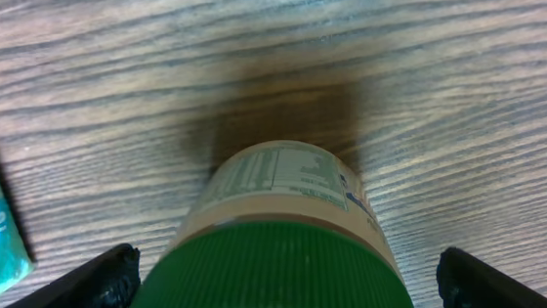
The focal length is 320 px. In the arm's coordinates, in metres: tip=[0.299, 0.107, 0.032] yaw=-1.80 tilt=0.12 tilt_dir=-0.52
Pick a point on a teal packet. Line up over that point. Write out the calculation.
Teal packet: at (10, 264)
Going straight down, the gripper lands at: (293, 200)
Offset right in the picture ≈ -0.117 m
Offset up in the picture ≈ -0.023 m
Picture right, in the arm's axes = (cos(yaw), sin(yaw)) = (cos(-1.80), sin(-1.80)) = (-0.227, -0.974)
Picture up, in the arm's axes = (-sin(yaw), cos(yaw)) = (0.974, -0.227)
Move = offset right × picture right + offset up × picture up = -0.117 × (-0.227, -0.974) + (-0.023) × (0.974, -0.227) = (0.004, 0.119) m
Goal = tip + move = (0.299, 0.107) + (0.004, 0.119) = (0.303, 0.226) m
Distance to move = √(0.004² + 0.119²) = 0.119 m
Lined up before moving (within 0.02 m)? 0.119 ≥ 0.02, so no
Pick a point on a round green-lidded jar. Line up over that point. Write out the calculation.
Round green-lidded jar: at (278, 256)
Going straight down, the gripper lands at: (293, 200)
Offset right in the picture ≈ -0.004 m
Offset up in the picture ≈ 0.024 m (measured parallel to the ground, though from here the point appears below the landing spot)
Picture right, in the arm's axes = (cos(yaw), sin(yaw)) = (cos(-1.80), sin(-1.80)) = (-0.227, -0.974)
Picture up, in the arm's axes = (-sin(yaw), cos(yaw)) = (0.974, -0.227)
Move = offset right × picture right + offset up × picture up = -0.004 × (-0.227, -0.974) + 0.024 × (0.974, -0.227) = (0.024, -0.002) m
Goal = tip + move = (0.299, 0.107) + (0.024, -0.002) = (0.323, 0.105) m
Distance to move = √(0.024² + (-0.002)²) = 0.024 m
Lined up before moving (within 0.02 m)? 0.024 ≥ 0.02, so no
